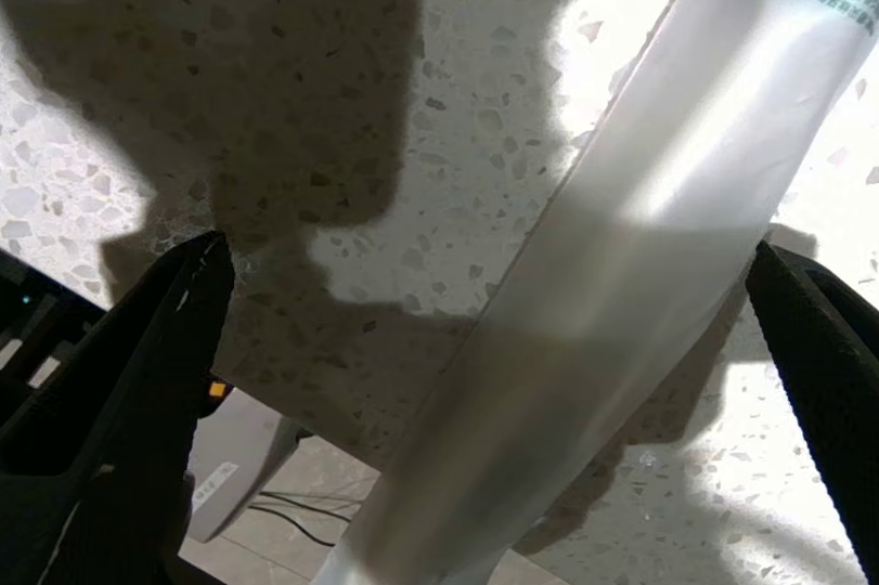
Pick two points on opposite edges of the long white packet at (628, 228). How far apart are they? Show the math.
True span ≈ 3.6 cm
Opposite edges: (565, 183), (723, 296)
Apparent span = √((723 − 565)² + (296 − 183)²) = 194 px
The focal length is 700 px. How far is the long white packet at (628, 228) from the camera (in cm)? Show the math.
Depth = focal length × true span ÷ apparent span = 700 × 3.6 ÷ 194 = 13.0 cm
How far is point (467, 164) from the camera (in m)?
0.125
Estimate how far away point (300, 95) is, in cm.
11.8
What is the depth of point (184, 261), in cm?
10.6
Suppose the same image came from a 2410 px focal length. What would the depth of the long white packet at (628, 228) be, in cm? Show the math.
Depth = focal length × true span ÷ apparent span = 2410 × 3.6 ÷ 194 = 44.7 cm
